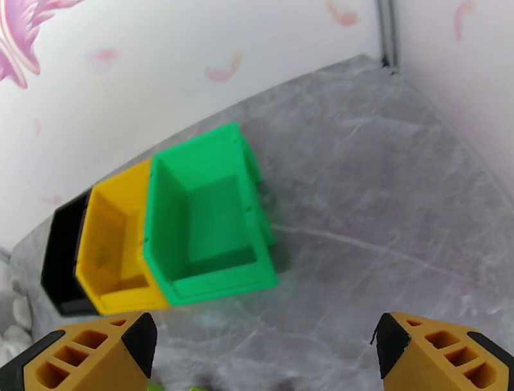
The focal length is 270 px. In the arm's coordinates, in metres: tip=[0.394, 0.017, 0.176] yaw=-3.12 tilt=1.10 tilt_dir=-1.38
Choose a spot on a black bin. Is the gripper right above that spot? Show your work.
Black bin: pixel (65, 292)
Where the gripper would land: (322, 345)
Offset right in the picture ≈ -0.386 m
Offset up in the picture ≈ 0.046 m
Picture right, in the arm's axes = (cos(yaw), sin(yaw)) = (cos(-3.12), sin(-3.12)) = (-1.000, -0.022)
Picture up, in the arm's axes = (-sin(yaw), cos(yaw)) = (0.022, -1.000)
Move = offset right · picture right + offset up · picture up = -0.386 · (-1.000, -0.022) + 0.046 · (0.022, -1.000) = (0.387, -0.038) m
Target = tip + move = (0.394, 0.017) + (0.387, -0.038) = (0.781, -0.021) m
Distance to move = √(0.387² + (-0.038)²) = 0.389 m
Lined up (within 0.02 m)? 0.389 ≥ 0.02, so no
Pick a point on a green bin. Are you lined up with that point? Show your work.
Green bin: pixel (209, 236)
Where the gripper would land: (322, 345)
Offset right in the picture ≈ -0.124 m
Offset up in the picture ≈ 0.133 m
Picture right, in the arm's axes = (cos(yaw), sin(yaw)) = (cos(-3.12), sin(-3.12)) = (-1.000, -0.022)
Picture up, in the arm's axes = (-sin(yaw), cos(yaw)) = (0.022, -1.000)
Move = offset right · picture right + offset up · picture up = -0.124 · (-1.000, -0.022) + 0.133 · (0.022, -1.000) = (0.127, -0.130) m
Target = tip + move = (0.394, 0.017) + (0.127, -0.130) = (0.521, -0.113) m
Distance to move = √(0.127² + (-0.130)²) = 0.182 m
Lined up (within 0.02 m)? 0.182 ≥ 0.02, so no
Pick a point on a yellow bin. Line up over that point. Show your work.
Yellow bin: pixel (113, 273)
Where the gripper would land: (322, 345)
Offset right in the picture ≈ -0.269 m
Offset up in the picture ≈ 0.084 m
Picture right, in the arm's axes = (cos(yaw), sin(yaw)) = (cos(-3.12), sin(-3.12)) = (-1.000, -0.022)
Picture up, in the arm's axes = (-sin(yaw), cos(yaw)) = (0.022, -1.000)
Move = offset right · picture right + offset up · picture up = -0.269 · (-1.000, -0.022) + 0.084 · (0.022, -1.000) = (0.271, -0.078) m
Target = tip + move = (0.394, 0.017) + (0.271, -0.078) = (0.665, -0.061) m
Distance to move = √(0.271² + (-0.078)²) = 0.282 m
Already lined up (within 0.02 m)? 0.282 ≥ 0.02, so no
